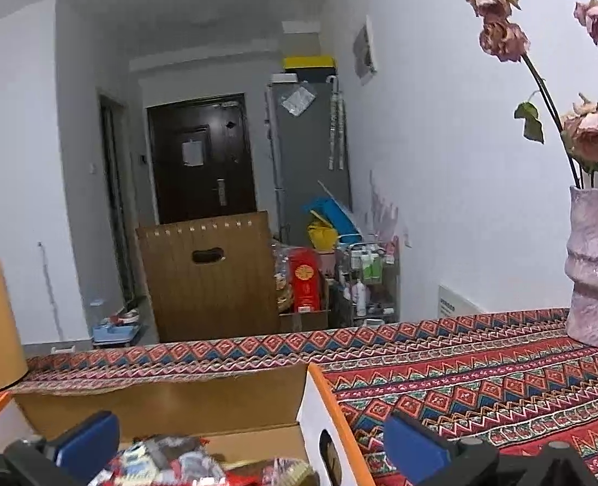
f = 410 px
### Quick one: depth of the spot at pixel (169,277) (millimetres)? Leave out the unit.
1094

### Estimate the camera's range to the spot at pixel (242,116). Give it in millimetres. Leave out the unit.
4632

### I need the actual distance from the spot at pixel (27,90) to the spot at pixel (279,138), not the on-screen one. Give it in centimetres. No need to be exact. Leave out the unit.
188

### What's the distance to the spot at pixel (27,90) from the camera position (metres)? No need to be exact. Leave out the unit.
2.26

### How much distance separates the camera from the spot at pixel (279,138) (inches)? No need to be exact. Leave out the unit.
116

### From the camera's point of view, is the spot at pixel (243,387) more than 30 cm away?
Yes.

